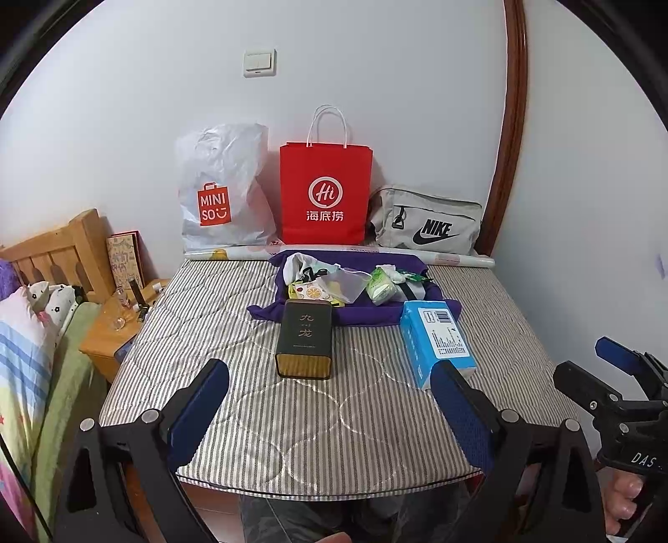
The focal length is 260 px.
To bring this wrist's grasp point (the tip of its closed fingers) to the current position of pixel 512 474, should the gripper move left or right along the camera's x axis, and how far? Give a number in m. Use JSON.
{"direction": "right", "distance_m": 0.049}

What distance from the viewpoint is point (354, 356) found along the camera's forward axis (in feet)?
1.39

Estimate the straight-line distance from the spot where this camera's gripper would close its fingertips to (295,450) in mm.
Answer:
241

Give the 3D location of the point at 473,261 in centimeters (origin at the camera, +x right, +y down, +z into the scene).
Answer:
(42.3, -8.4, 67.4)

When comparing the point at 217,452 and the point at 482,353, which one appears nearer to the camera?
the point at 217,452

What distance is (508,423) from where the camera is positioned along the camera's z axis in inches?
2.44

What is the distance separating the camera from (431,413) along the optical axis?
34.1 centimetres

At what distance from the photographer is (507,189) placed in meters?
0.69

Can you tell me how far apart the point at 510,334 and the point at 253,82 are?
90.7 centimetres

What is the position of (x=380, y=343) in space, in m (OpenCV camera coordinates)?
(0.092, 0.096, 0.453)

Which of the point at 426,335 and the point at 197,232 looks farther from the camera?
the point at 197,232

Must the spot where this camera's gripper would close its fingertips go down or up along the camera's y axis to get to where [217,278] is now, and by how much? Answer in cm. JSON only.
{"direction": "up", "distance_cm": 6.2}

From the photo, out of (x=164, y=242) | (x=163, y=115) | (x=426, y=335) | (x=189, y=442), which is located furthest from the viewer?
(x=164, y=242)

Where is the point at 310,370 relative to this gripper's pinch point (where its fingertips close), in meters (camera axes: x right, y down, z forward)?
(-0.028, 0.083, 0.236)

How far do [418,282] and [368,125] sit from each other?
45.8 cm

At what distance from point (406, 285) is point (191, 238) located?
1.801 feet

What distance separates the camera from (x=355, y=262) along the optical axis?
622mm

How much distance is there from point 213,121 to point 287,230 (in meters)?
0.40

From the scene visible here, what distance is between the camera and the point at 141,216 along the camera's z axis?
68.6 cm

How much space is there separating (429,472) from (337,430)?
14.5cm

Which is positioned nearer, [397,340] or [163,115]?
[397,340]

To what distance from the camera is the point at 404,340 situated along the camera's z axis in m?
0.45

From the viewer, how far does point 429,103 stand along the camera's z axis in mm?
568

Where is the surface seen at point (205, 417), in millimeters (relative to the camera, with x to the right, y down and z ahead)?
(-48, 49, 82)

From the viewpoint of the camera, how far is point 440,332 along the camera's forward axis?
1.291 feet

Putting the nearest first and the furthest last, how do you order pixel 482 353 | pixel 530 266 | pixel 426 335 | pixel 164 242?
1. pixel 426 335
2. pixel 482 353
3. pixel 530 266
4. pixel 164 242

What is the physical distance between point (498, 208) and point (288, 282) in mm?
767
